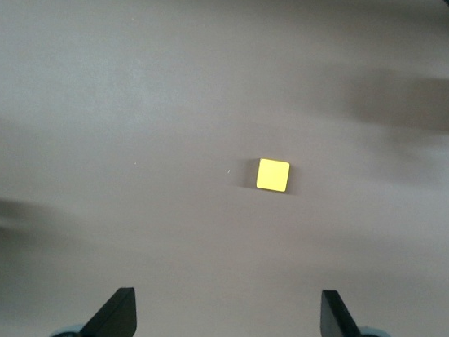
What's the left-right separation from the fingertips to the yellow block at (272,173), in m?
About 0.049 m right, I think.
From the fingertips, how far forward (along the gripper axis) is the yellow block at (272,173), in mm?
379 mm ahead.
